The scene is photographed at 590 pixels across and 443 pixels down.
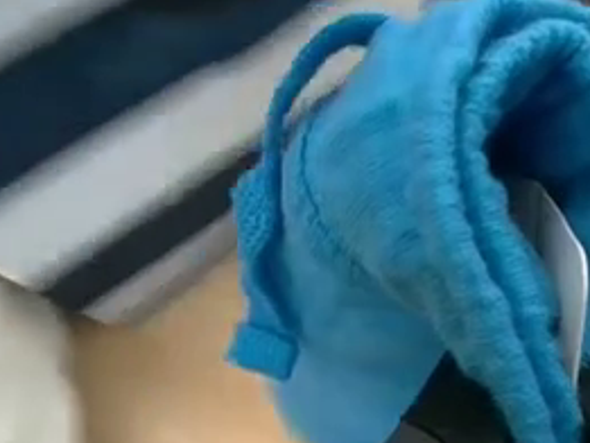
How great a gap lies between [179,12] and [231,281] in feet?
0.618

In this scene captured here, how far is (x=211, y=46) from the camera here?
0.907 feet

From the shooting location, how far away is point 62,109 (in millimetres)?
256

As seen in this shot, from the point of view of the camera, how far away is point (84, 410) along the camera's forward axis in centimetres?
39.0

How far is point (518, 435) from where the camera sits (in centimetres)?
7.2

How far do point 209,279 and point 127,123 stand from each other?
0.484 ft

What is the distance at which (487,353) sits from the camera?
7.6 cm

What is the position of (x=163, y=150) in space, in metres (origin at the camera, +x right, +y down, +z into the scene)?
(-0.050, -0.028, 0.311)

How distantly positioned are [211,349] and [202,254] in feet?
0.170

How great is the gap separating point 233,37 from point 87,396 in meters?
0.208

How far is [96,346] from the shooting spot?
0.405 metres

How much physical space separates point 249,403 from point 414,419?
31.5 cm

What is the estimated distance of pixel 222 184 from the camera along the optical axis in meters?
0.365

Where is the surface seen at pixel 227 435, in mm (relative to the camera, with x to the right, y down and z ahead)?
(-31, 105, 374)

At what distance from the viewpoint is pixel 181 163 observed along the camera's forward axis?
0.327 metres

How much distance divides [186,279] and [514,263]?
0.346m

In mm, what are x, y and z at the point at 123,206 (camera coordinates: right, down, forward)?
(-69, -6, 328)

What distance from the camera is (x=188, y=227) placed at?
1.245 ft
